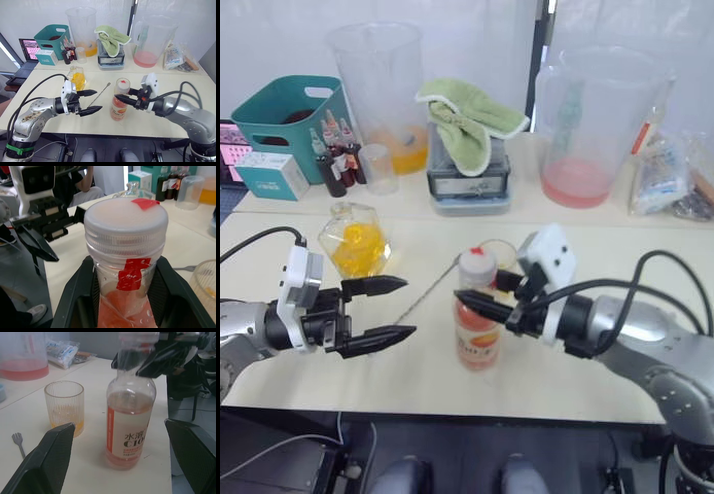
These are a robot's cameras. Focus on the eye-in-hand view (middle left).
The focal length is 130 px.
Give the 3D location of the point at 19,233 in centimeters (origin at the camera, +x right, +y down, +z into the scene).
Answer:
(-9.3, -1.3, 13.8)

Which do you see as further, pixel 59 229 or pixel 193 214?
pixel 193 214

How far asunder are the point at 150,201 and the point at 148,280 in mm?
42

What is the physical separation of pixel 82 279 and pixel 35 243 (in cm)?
8.7

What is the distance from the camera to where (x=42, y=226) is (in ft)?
0.550

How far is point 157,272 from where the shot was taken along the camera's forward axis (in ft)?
0.223

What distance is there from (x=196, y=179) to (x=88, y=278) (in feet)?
1.649

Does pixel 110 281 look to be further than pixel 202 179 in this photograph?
No

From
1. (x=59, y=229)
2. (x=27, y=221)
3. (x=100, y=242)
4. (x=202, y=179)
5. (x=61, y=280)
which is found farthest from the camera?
(x=202, y=179)

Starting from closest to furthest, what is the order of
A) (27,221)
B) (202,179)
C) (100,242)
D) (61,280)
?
(100,242) → (27,221) → (61,280) → (202,179)

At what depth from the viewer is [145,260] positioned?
5.8 centimetres

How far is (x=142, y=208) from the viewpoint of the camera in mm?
65

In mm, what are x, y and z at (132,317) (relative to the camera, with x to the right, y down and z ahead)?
(16, 47, 86)

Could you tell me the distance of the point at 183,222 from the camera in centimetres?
40.6

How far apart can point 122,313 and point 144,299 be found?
0.056 ft

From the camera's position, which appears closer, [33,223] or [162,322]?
[162,322]

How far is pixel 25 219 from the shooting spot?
151 millimetres

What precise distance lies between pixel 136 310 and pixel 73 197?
44.83 inches

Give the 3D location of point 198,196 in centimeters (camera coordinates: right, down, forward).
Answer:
(29.3, -16.0, 42.9)

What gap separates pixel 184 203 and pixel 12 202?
1.573 ft

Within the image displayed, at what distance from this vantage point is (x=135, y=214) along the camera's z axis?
61mm

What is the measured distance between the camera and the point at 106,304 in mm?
83

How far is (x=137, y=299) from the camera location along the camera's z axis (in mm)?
75
